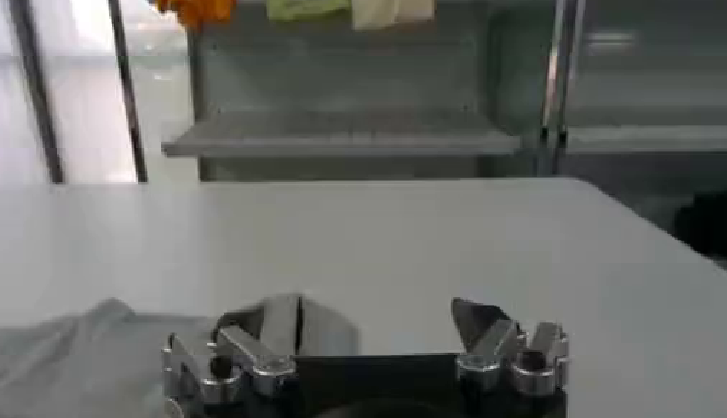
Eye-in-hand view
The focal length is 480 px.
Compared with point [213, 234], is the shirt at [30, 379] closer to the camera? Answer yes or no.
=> Yes.
